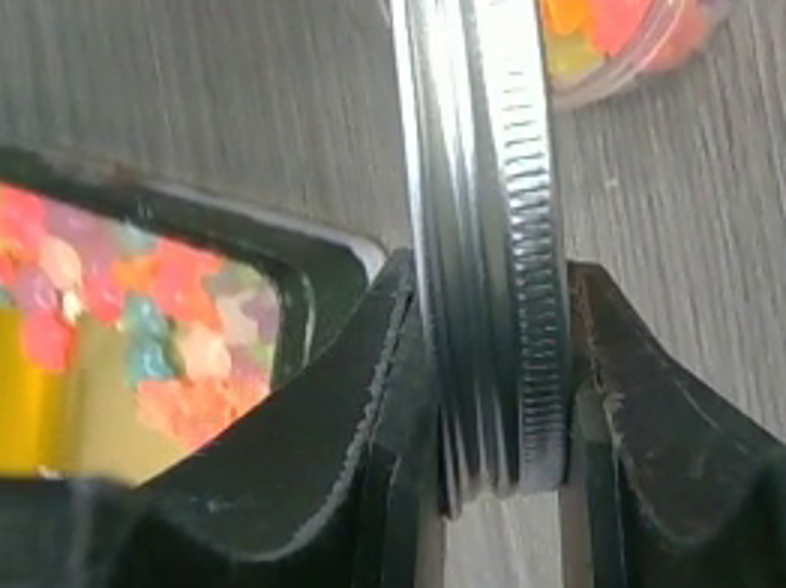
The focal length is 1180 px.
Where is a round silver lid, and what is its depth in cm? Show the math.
Pixel: (481, 181)
Opposite edges: (406, 132), (546, 118)
Span in the image = sqrt((546 - 406)^2 + (132 - 118)^2) = 141 px
Real span ≈ 1.1 cm
Distance from the camera = focal length * real span / span in the image = 1180 * 1.1 / 141 = 9.2 cm
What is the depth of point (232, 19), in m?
0.382
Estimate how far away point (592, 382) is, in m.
0.100
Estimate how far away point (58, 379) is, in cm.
42.5
